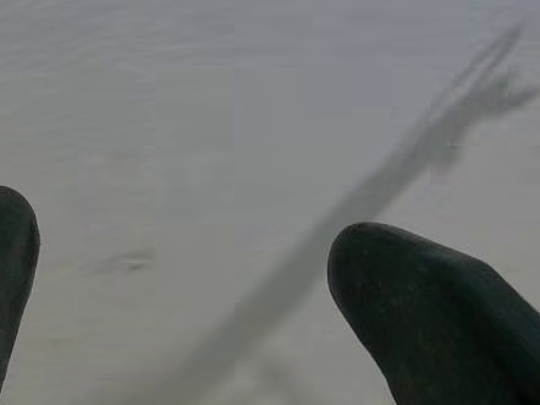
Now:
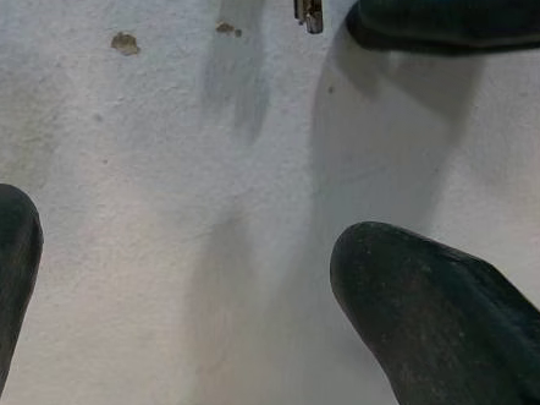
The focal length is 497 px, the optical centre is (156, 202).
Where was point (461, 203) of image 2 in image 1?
[534, 134]
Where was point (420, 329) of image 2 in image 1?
on the gripper
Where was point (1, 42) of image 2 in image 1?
out of view
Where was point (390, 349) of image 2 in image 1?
on the gripper
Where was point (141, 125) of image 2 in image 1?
out of view
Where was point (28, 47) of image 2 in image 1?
out of view
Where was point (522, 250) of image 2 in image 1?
out of view
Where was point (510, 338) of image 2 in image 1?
on the gripper
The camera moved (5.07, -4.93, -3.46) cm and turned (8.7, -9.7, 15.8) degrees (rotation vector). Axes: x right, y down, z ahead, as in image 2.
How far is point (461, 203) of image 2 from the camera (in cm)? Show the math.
Match in image 1: (534, 134)
Lens distortion: too large to triangulate
Depth by eye ≈ 22.7 cm
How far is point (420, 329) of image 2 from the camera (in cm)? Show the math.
Match in image 1: it moves with the camera, so can't triangulate
Depth by eye ≈ 7.6 cm
